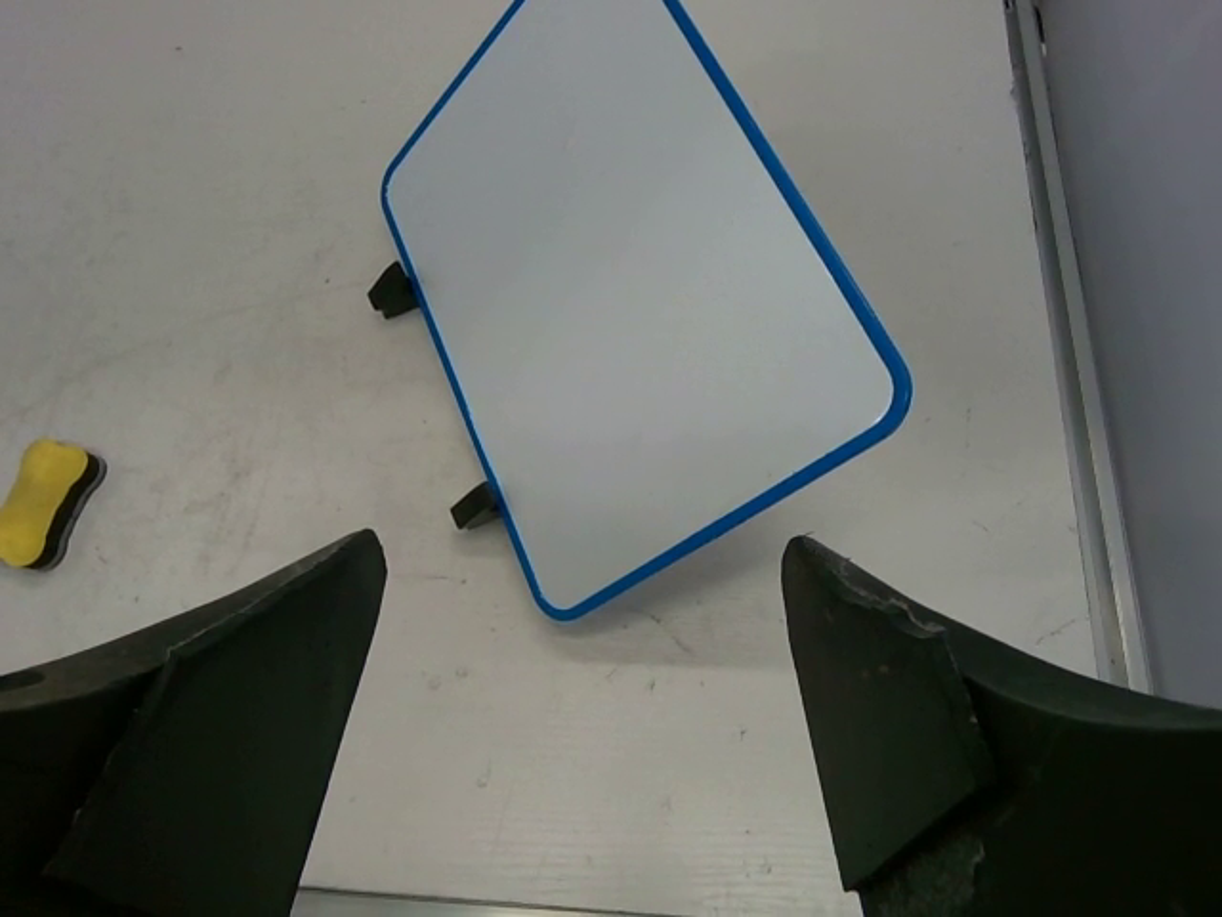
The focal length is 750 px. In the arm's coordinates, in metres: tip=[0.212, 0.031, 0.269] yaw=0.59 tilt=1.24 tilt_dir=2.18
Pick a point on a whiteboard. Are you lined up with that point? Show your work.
Whiteboard: pixel (663, 348)
Where the gripper would land if it went straight down: (627, 669)
Offset right in the picture ≈ 0.021 m
Offset up in the picture ≈ 0.130 m
Picture right, in the arm's axes = (cos(yaw), sin(yaw)) = (cos(0.59), sin(0.59)) = (0.831, 0.556)
Picture up, in the arm's axes = (-sin(yaw), cos(yaw)) = (-0.556, 0.831)
Move = offset right * picture right + offset up * picture up = 0.021 * (0.831, 0.556) + 0.130 * (-0.556, 0.831) = (-0.055, 0.120) m
Goal = tip + move = (0.212, 0.031) + (-0.055, 0.120) = (0.157, 0.151) m
Length of the move = sqrt((-0.055)^2 + 0.120^2) = 0.132 m
Lined up (within 0.02 m)? 0.132 >= 0.02, so no
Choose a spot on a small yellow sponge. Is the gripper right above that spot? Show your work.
Small yellow sponge: pixel (58, 478)
Where the gripper would land if it went straight down: (627, 669)
Offset right in the picture ≈ -0.322 m
Offset up in the picture ≈ 0.102 m
Picture right, in the arm's axes = (cos(yaw), sin(yaw)) = (cos(0.59), sin(0.59)) = (0.831, 0.556)
Picture up, in the arm's axes = (-sin(yaw), cos(yaw)) = (-0.556, 0.831)
Move = offset right * picture right + offset up * picture up = -0.322 * (0.831, 0.556) + 0.102 * (-0.556, 0.831) = (-0.324, -0.094) m
Goal = tip + move = (0.212, 0.031) + (-0.324, -0.094) = (-0.112, -0.063) m
Length of the move = sqrt((-0.324)^2 + (-0.094)^2) = 0.337 m
Lined up (within 0.02 m)? 0.337 >= 0.02, so no
